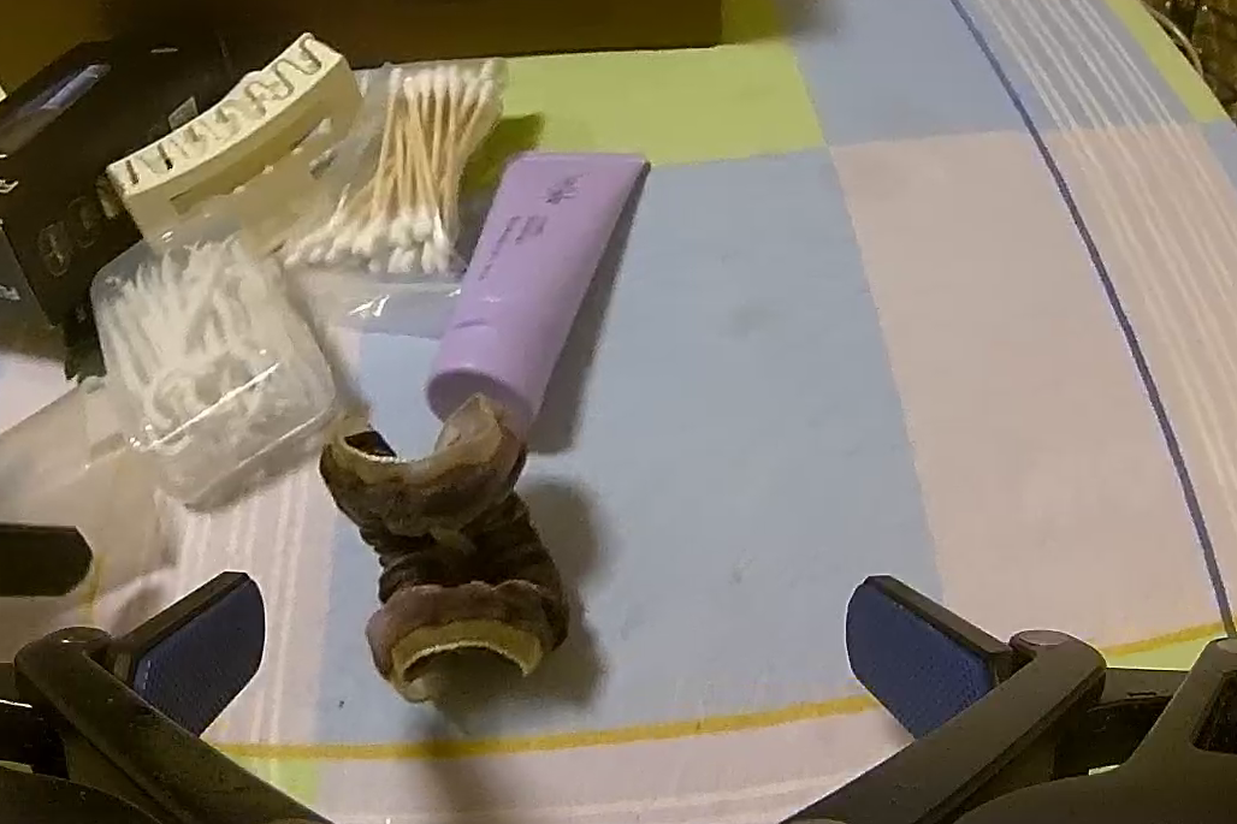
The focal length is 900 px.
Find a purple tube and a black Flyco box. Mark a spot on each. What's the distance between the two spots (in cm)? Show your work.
Purple tube: pixel (554, 215), depth ~ 25.1 cm
Black Flyco box: pixel (5, 226), depth ~ 23.0 cm
Offset across the image ~ 16.3 cm
Depth offset = 25.1 - 23.0 = 2.1 cm
Straight-line distance = sqrt(offset across the image**2 + depth offset**2) = sqrt(16.3**2 + 2.1**2) = 16.4 cm
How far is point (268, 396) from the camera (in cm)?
22.9
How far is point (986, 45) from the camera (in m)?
0.30
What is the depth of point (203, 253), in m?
0.26
